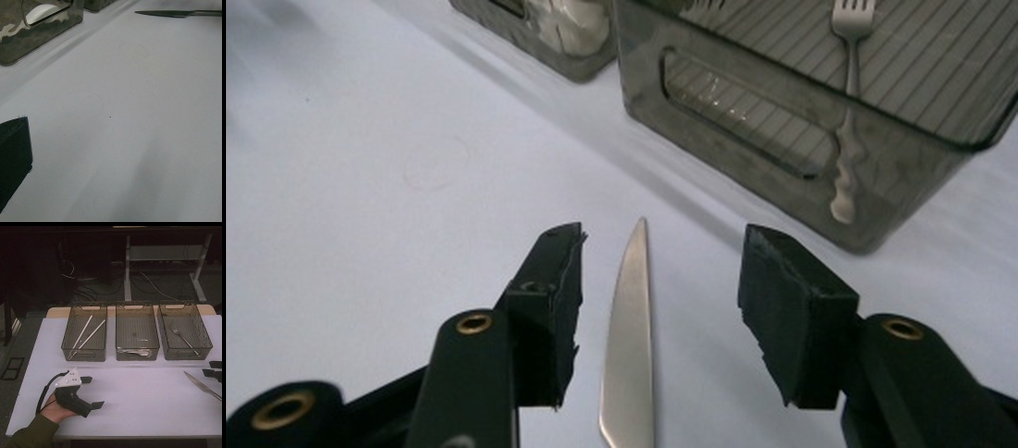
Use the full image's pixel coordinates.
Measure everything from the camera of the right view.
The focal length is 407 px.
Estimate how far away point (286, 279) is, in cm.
20.8
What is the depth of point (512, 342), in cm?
6.8
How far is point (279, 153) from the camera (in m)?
0.252
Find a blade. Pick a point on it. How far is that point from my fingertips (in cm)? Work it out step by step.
Where the fingertips would meet: at (653, 254), depth ≈ 11.2 cm
Blade: at (628, 344), depth ≈ 17.2 cm
Forward = object depth − fingertip depth = 17.2 − 11.2 = 6.0 cm
Right of the fingertips ≈ -0.6 cm
Down from the fingertips ≈ 4.3 cm
Distance = √(forward² + right² + down²) = √(6.0² + (-0.6)² + 4.3²) = 7.4 cm
